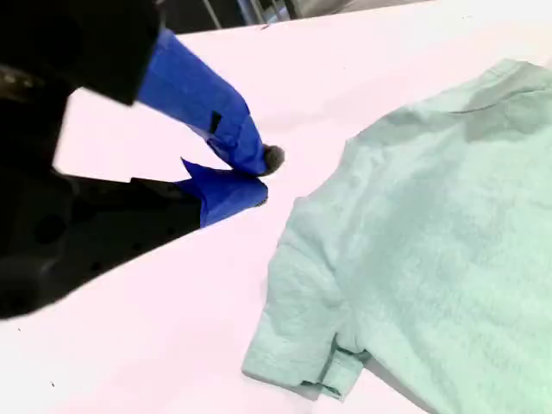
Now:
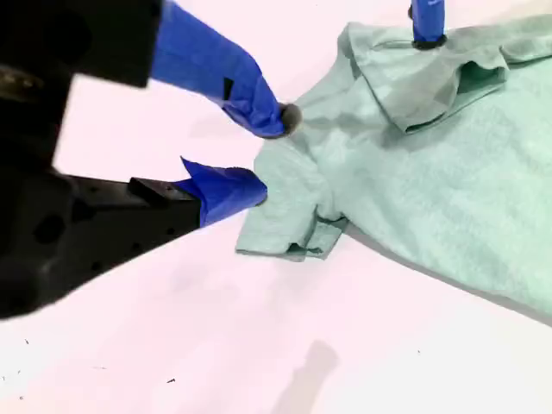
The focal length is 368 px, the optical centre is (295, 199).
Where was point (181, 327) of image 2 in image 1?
[211, 366]
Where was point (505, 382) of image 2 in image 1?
out of view
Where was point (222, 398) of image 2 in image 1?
out of view
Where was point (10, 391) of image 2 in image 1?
out of view
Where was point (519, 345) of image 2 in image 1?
out of view
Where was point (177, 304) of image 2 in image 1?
[206, 341]
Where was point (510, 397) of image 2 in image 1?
out of view
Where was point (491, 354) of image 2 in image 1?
out of view
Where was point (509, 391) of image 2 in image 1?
out of view
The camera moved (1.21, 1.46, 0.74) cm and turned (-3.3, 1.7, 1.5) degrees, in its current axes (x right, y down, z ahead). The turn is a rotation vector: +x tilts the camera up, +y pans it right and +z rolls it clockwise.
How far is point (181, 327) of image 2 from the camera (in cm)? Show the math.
Match in image 1: (211, 366)
Lens distortion: too large to triangulate
Estimated depth ≈ 21.0 cm
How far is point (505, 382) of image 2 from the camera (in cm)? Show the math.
Match in image 1: out of view, so can't triangulate
Estimated depth ≈ 13.4 cm
